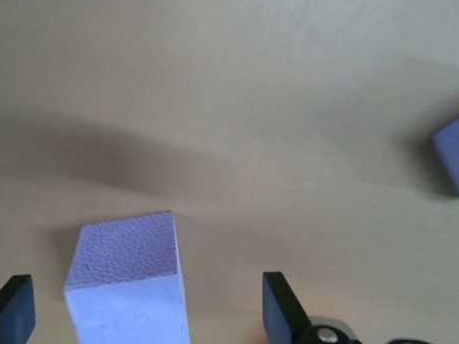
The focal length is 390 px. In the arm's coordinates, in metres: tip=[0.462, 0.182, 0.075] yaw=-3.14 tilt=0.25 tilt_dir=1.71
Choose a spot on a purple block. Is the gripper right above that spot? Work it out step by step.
Purple block: at (129, 305)
Spot straight below the gripper: (151, 188)
Offset right in the picture ≈ -0.011 m
Offset up in the picture ≈ -0.027 m
Picture right, in the arm's axes = (cos(yaw), sin(yaw)) = (cos(-3.14), sin(-3.14)) = (-1.000, -0.002)
Picture up, in the arm's axes = (-sin(yaw), cos(yaw)) = (0.002, -1.000)
Move = offset right × picture right + offset up × picture up = -0.011 × (-1.000, -0.002) + (-0.027) × (0.002, -1.000) = (0.011, 0.027) m
Goal = tip + move = (0.462, 0.182) + (0.011, 0.027) = (0.473, 0.209) m
Length of the move = √(0.011² + 0.027²) = 0.029 m
Lined up (within 0.02 m)? 0.029 ≥ 0.02, so no
